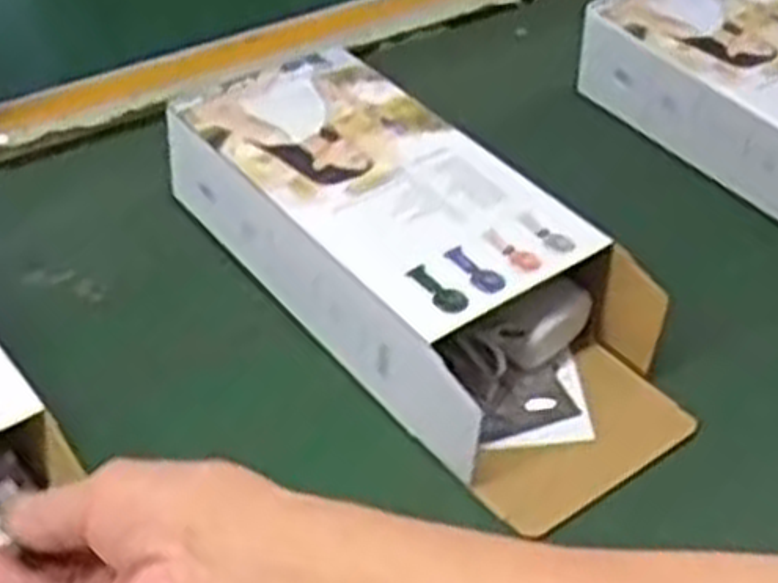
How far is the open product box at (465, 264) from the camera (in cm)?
51.2
